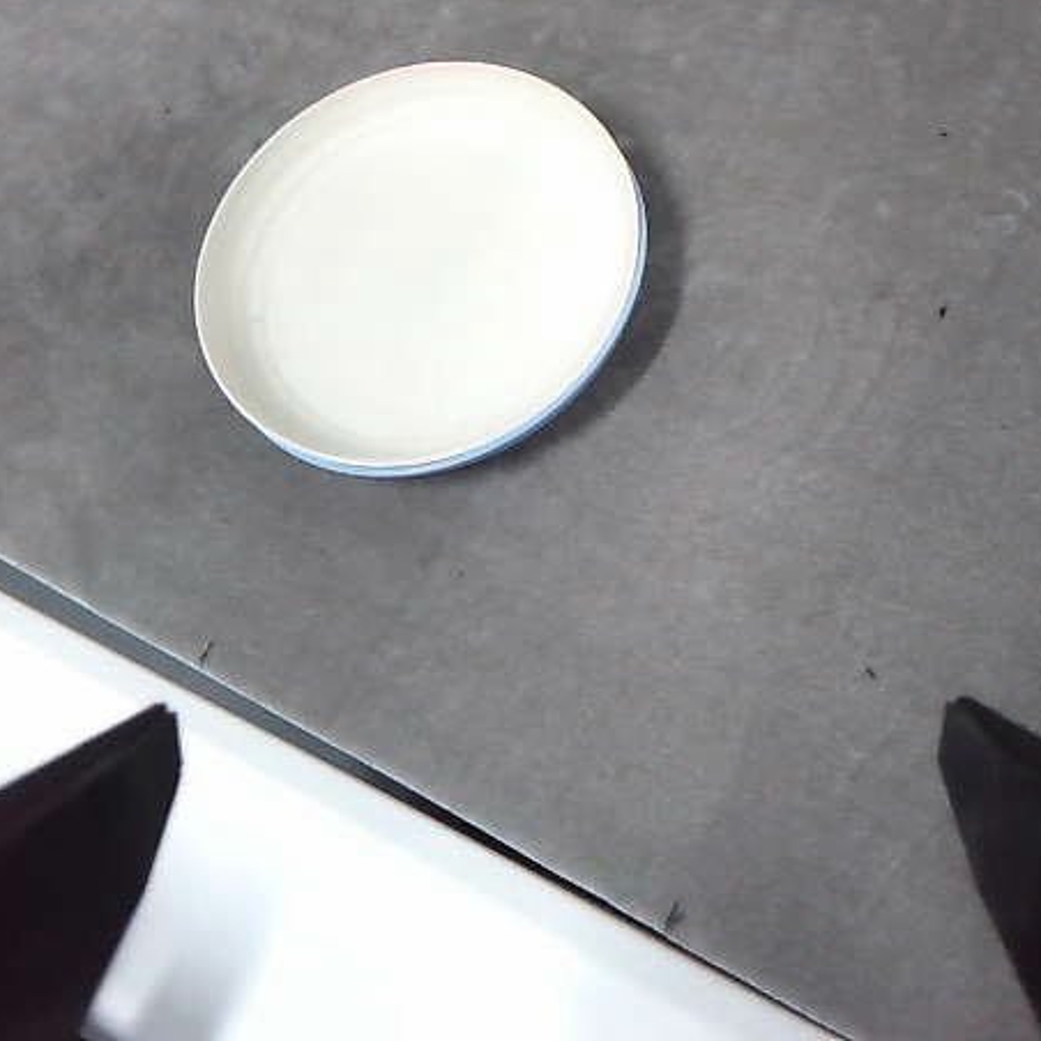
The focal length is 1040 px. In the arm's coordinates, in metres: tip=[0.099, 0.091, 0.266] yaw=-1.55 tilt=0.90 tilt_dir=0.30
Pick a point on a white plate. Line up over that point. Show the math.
White plate: at (420, 263)
Spot straight below the gripper: (809, 920)
Offset right in the image ≈ -0.144 m
Offset up in the image ≈ 0.280 m
Image right, in the arm's axes = (cos(yaw), sin(yaw)) = (cos(-1.55), sin(-1.55)) = (0.021, -1.000)
Image up, in the arm's axes = (-sin(yaw), cos(yaw)) = (1.000, 0.021)
Move = offset right * image right + offset up * image up = -0.144 * (0.021, -1.000) + 0.280 * (1.000, 0.021) = (0.277, 0.150) m
Target = tip + move = (0.099, 0.091) + (0.277, 0.150) = (0.376, 0.241) m
Length of the move = sqrt(0.277^2 + 0.150^2) = 0.315 m
Lined up before moving (within 0.02 m)? 0.315 >= 0.02, so no
